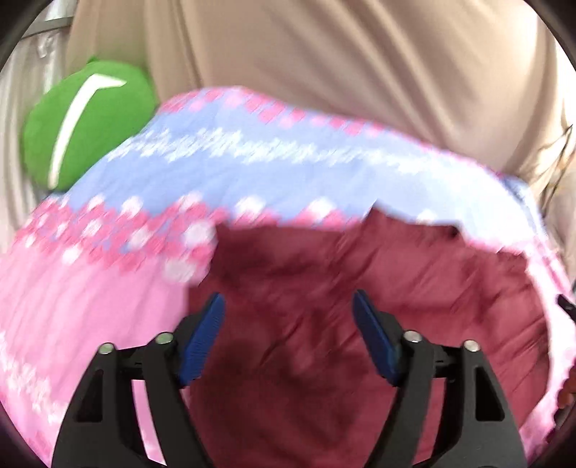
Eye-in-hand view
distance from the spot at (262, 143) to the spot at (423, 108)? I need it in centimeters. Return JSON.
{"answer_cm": 38.7}
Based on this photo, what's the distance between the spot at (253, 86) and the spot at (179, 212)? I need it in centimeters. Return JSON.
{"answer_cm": 33.3}
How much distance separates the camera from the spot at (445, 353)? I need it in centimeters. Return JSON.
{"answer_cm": 6.4}
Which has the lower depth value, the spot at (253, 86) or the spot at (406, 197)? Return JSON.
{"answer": "spot at (406, 197)"}
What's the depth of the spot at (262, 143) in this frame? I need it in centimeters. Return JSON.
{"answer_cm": 38.8}
